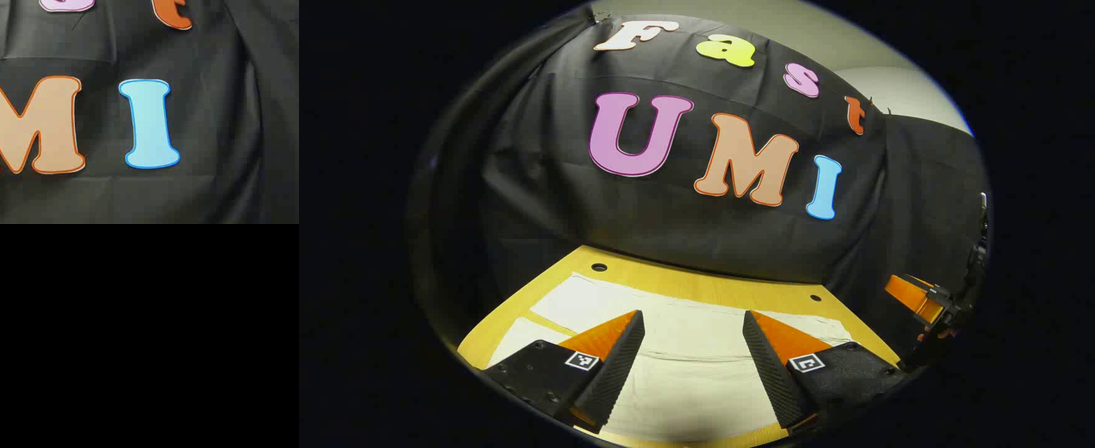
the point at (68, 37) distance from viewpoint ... 53.4 cm
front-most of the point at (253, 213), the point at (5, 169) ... The point at (5, 169)
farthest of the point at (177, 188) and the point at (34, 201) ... The point at (177, 188)
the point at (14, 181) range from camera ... 44.0 cm
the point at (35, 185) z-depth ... 45.4 cm
